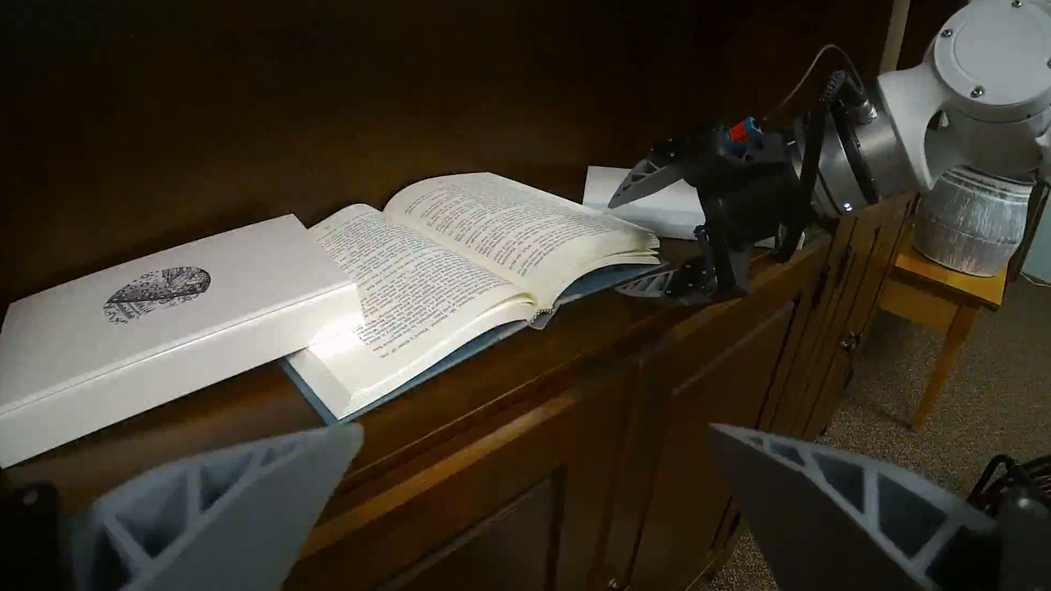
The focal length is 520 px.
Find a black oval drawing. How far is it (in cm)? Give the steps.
Location: (170, 286)
Endpoints: (104, 309), (208, 273)
Size in the image = sqrt((208 - 104)^2 + (309 - 273)^2) = 110 px
Actual size ≈ 7.4 cm
Depth = focal length * actual size / size in the image = 520 * 7.4 / 110 = 35.0 cm
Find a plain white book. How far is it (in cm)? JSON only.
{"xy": [108, 346], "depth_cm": 28.2}
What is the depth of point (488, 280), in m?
0.385
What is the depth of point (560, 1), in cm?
58.9
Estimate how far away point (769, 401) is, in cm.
73.0
